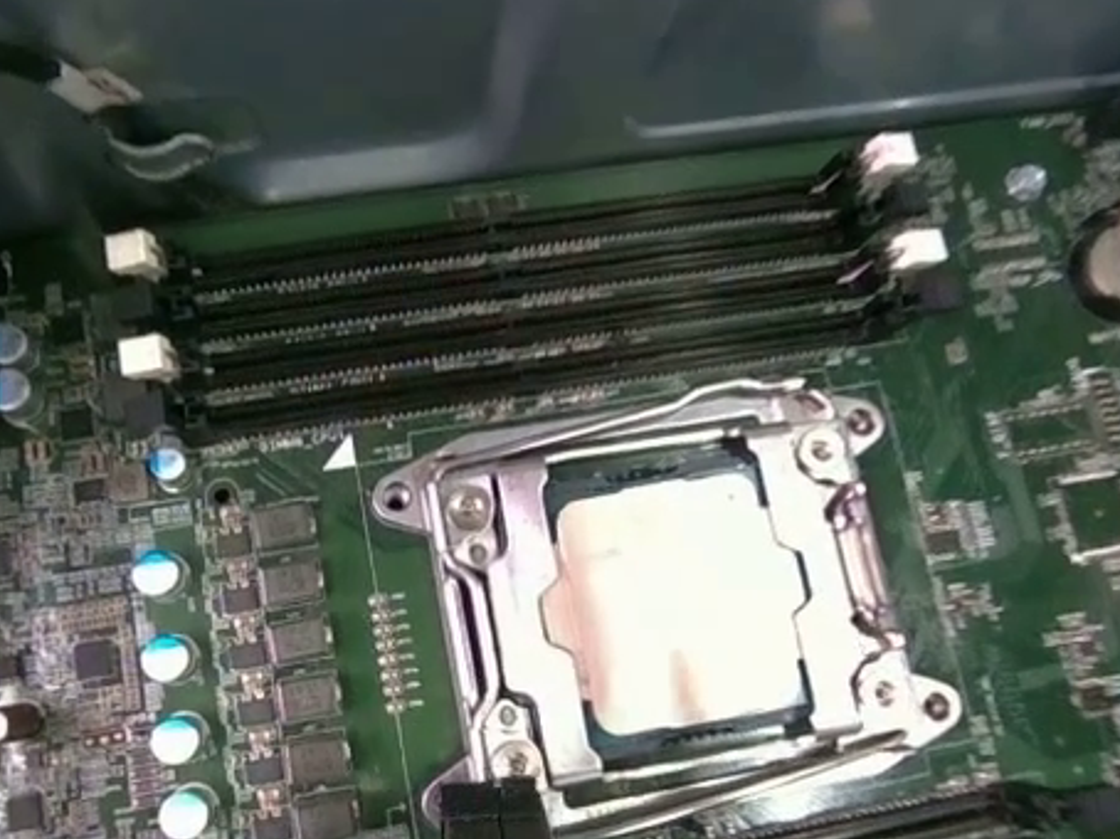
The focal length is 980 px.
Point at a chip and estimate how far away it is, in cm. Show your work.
Pixel: (284, 524)
Edge pixels: (255, 530), (314, 521)
Size in pixels = sqrt((314 - 255)^2 + (530 - 521)^2) = 60 px
Physical size ≈ 1.1 cm
Depth = focal length * physical size / size in pixels = 980 * 1.1 / 60 = 18.0 cm
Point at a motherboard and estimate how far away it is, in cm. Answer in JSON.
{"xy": [763, 504], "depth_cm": 18.5}
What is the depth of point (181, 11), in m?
0.14
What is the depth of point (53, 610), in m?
0.18
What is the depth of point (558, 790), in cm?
17.3
